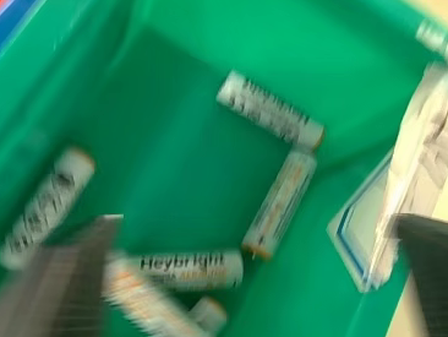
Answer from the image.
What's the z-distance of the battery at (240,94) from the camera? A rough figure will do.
around 0.23 m
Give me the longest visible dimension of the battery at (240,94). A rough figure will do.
around 0.05 m
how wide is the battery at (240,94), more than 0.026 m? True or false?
false
